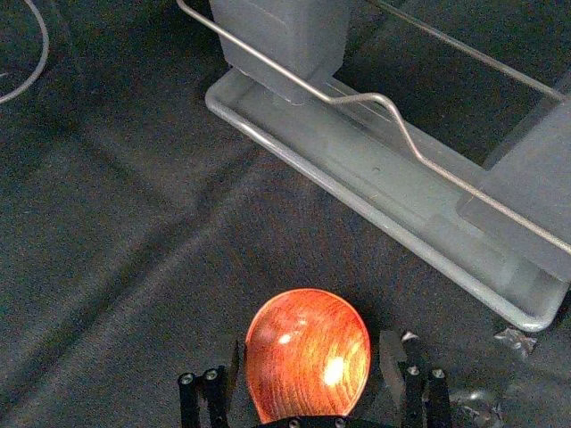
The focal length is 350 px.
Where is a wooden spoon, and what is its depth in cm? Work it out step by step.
Pixel: (308, 345)
Opposite edges: (245, 359), (369, 347)
Apparent span = √((369 - 245)² + (359 - 347)²) = 125 px
True span ≈ 6.1 cm
Depth = focal length × true span / apparent span = 350 × 6.1 / 125 = 17.1 cm
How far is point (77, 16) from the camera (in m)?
0.275
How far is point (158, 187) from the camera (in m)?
0.225
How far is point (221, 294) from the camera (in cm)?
20.3
